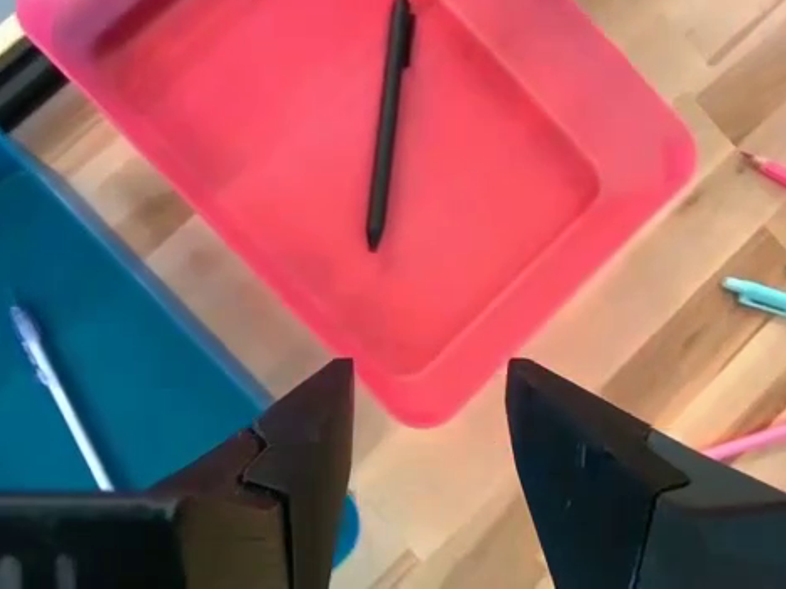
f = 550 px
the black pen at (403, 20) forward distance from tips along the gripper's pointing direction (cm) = 23.2
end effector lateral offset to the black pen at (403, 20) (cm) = left: 0.3
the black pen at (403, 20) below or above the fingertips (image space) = above
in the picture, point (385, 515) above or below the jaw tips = below
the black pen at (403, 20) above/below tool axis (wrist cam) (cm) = up: 9.4
